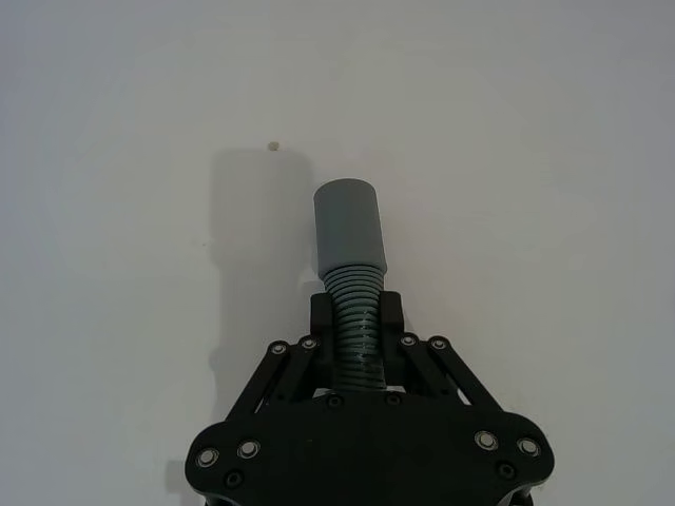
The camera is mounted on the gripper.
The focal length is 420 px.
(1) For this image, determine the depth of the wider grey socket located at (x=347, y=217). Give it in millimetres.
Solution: 170 mm.
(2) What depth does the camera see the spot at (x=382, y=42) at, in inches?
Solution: 9.2 in.
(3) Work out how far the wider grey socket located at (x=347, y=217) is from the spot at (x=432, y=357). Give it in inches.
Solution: 2.5 in.
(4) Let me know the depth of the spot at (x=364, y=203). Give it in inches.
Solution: 6.8 in.
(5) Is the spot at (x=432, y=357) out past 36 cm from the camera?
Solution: No.
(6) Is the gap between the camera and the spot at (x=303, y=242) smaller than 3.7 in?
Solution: No.
